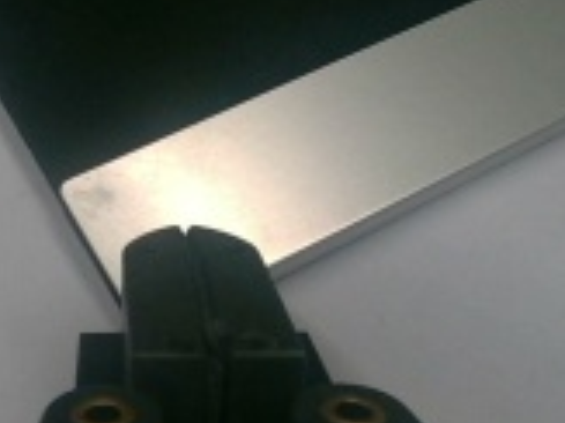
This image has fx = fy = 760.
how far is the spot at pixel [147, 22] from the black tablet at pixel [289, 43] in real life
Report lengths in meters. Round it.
0.03 m.
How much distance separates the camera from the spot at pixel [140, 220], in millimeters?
118 mm.
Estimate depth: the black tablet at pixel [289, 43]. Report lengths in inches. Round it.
6 in.
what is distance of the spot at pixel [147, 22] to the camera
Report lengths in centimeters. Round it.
15 cm.
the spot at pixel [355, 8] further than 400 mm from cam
No.
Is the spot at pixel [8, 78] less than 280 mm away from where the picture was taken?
Yes.
